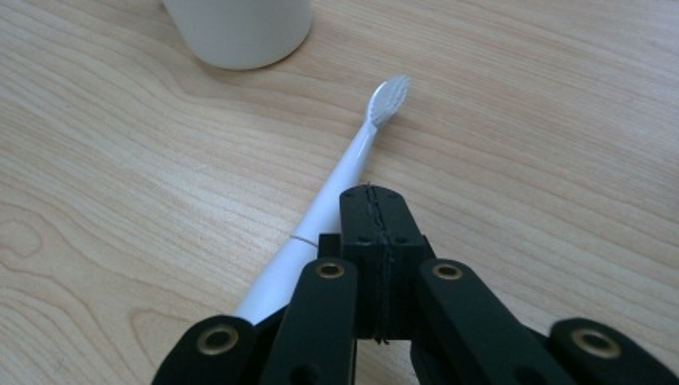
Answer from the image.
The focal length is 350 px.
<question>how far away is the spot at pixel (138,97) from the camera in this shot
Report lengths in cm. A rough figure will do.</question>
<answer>18 centimeters.</answer>
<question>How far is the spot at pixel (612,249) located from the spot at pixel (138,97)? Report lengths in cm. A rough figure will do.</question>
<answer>22 centimeters.</answer>
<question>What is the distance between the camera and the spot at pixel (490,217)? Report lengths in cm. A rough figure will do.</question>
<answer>13 centimeters.</answer>
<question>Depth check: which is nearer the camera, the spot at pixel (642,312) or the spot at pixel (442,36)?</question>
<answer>The spot at pixel (642,312).</answer>
